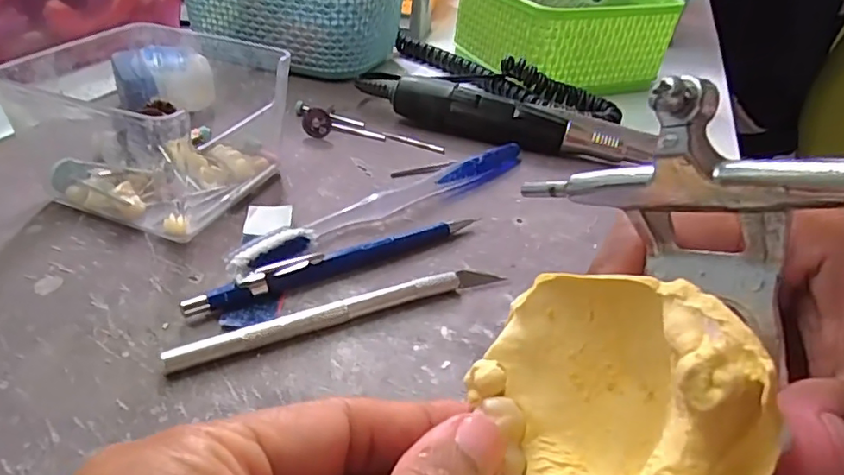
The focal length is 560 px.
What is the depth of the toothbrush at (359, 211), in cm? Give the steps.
Edge pixels: (227, 266), (519, 155)
Actual size across the view ≈ 15.2 cm
Size in the image = √((519 - 227)² + (266 - 155)²) = 312 px
Depth = focal length · actual size / size in the image = 560 · 15.2 / 312 = 27.3 cm
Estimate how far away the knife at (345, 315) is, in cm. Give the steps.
Edge pixels: (162, 362), (484, 273)
Actual size across the view ≈ 12.6 cm
Size in the image = √((484 - 162)² + (362 - 273)²) = 334 px
Depth = focal length · actual size / size in the image = 560 · 12.6 / 334 = 21.1 cm
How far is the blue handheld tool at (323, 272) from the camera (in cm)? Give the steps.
Edge pixels: (180, 313), (472, 219)
Actual size across the view ≈ 12.7 cm
Size in the image = √((472 - 180)² + (313 - 219)²) = 307 px
Depth = focal length · actual size / size in the image = 560 · 12.7 / 307 = 23.2 cm
